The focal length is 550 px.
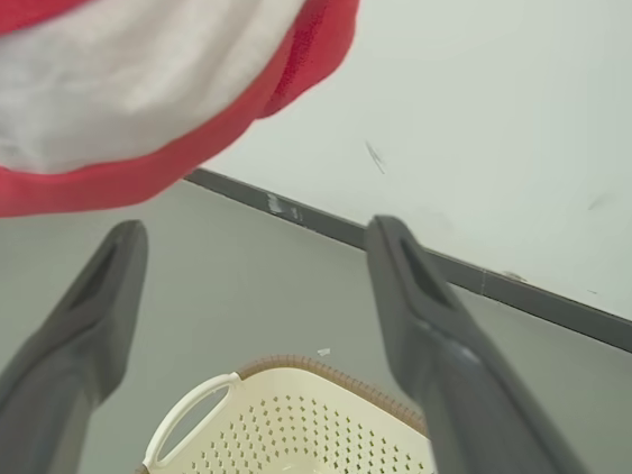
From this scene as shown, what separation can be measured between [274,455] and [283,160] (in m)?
0.46

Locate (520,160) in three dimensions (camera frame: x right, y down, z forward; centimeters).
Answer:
(21.5, -8.2, 61.5)

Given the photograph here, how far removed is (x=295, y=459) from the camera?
525mm

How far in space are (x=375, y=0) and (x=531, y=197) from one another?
0.904 ft

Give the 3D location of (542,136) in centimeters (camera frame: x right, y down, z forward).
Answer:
(22.6, -10.2, 58.6)

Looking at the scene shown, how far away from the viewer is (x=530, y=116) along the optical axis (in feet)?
1.91

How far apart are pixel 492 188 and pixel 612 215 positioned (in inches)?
4.77

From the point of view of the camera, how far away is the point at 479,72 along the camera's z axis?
59.2 centimetres

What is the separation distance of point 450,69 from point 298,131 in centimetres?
26.5

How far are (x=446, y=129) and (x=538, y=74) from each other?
0.12 metres

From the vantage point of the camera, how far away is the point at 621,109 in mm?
526

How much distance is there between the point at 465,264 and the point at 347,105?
255 millimetres

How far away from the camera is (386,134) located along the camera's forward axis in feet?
2.34

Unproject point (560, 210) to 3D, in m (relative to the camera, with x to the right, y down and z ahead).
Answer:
(0.254, -0.028, 0.616)

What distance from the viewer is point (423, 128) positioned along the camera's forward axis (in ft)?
2.21

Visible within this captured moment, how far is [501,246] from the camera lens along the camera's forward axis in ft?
2.26

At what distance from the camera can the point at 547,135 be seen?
58.3 cm

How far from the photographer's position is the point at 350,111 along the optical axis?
0.73 m
